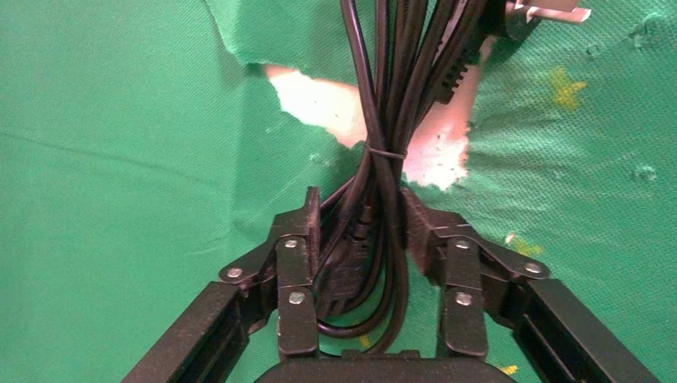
distance from camera to the spot at pixel 64,123:
23.3 cm.
viewer distance to the spot at pixel 249,110:
19.2 cm.
Distance (the spot at pixel 99,77, the spot at pixel 136,174):
6.4 cm.
